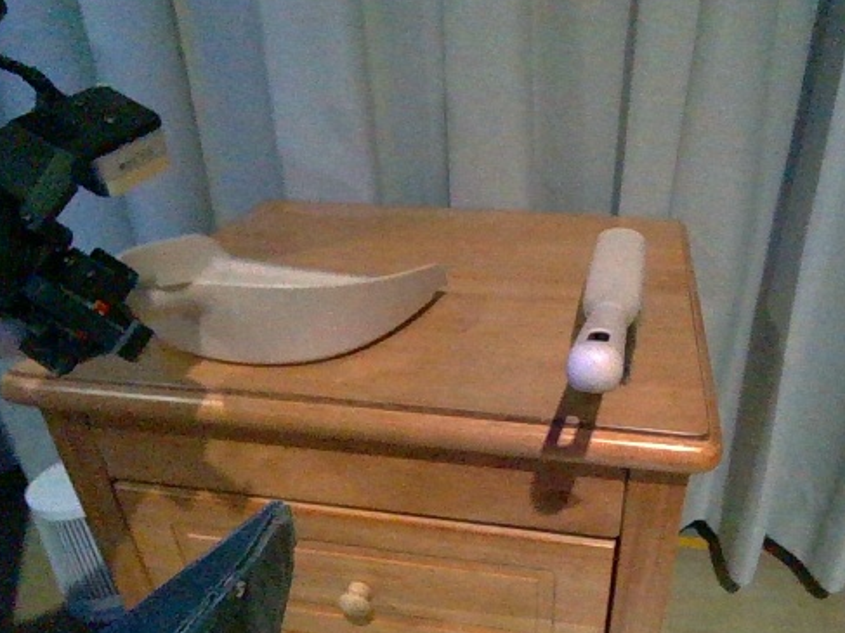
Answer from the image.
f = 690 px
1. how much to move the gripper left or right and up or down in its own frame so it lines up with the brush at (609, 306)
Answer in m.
right 0.048, then down 0.101
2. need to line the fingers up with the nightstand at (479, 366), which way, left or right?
left
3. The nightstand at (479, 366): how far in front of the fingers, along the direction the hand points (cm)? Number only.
32.2
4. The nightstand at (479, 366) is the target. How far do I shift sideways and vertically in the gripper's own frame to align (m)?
left 0.032, then down 0.155
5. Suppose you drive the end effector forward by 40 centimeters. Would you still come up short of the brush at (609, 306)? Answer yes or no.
No
